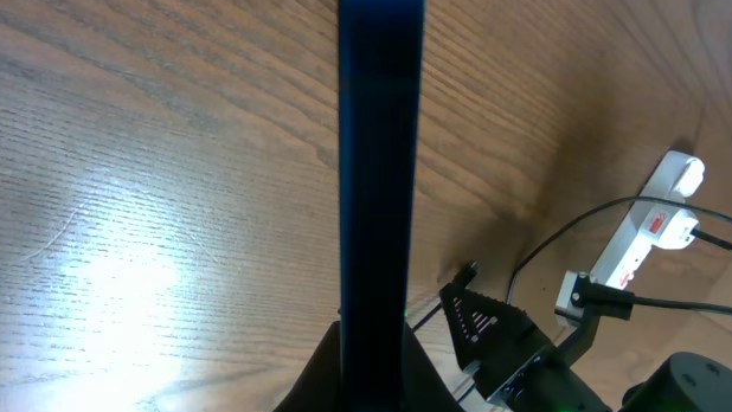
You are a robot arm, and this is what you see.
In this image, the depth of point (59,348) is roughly 24 centimeters.
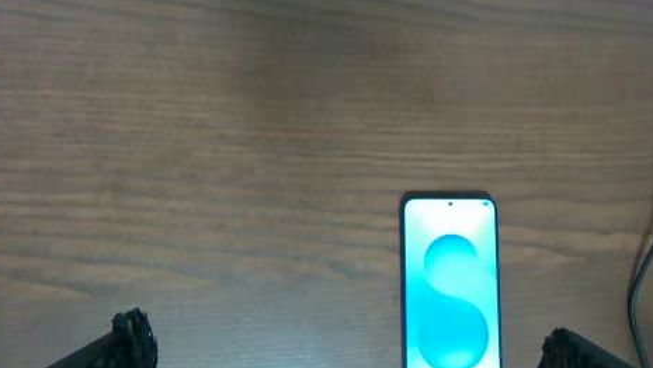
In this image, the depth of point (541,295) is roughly 35 centimeters.
